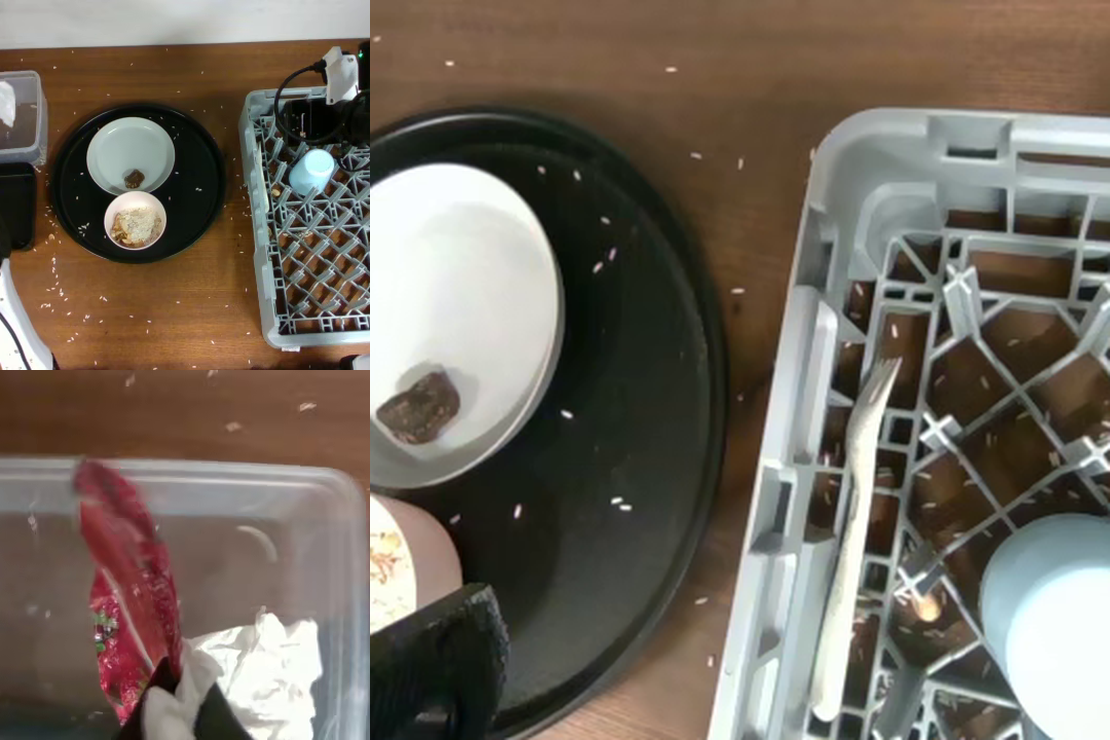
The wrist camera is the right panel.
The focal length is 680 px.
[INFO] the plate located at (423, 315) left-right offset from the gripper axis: 243 millimeters to the left
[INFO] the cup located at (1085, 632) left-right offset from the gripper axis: 77 millimeters to the right
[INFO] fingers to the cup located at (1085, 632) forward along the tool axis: 79 millimeters
